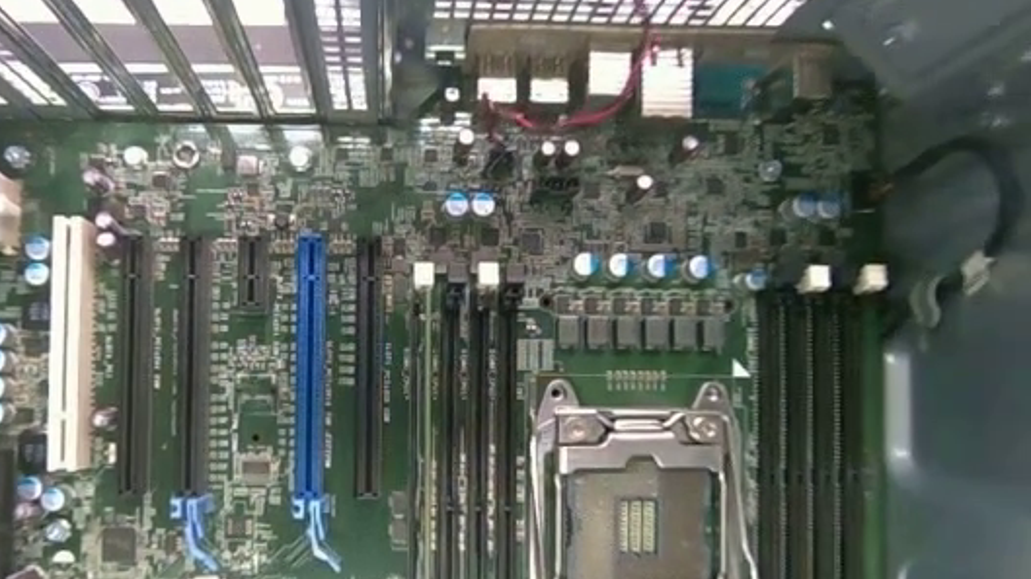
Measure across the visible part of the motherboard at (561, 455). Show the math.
Physical size ≈ 30.4 cm
Opposite edges: (21, 479), (879, 442)
Size in the image = √((879 − 21)² + (479 − 442)²) = 859 px
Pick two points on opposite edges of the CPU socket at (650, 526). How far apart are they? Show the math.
Physical size ≈ 7.7 cm
Opposite edges: (531, 526), (745, 526)
Size in the image = 745 − 531 = 214 px
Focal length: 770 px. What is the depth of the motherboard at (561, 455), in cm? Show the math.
Depth = focal length × physical size ÷ size in the image = 770 × 30.4 ÷ 859 = 27.3 cm
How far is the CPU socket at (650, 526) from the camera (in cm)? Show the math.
Depth = focal length × physical size ÷ size in the image = 770 × 7.7 ÷ 214 = 27.7 cm
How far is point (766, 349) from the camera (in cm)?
27.5
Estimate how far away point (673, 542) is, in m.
0.271
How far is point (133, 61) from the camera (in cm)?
22.8
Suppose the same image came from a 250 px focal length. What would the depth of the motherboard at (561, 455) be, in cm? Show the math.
Depth = focal length × physical size ÷ size in the image = 250 × 30.4 ÷ 859 = 8.8 cm
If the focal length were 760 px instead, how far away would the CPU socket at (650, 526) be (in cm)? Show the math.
Depth = focal length × physical size ÷ size in the image = 760 × 7.7 ÷ 214 = 27.3 cm
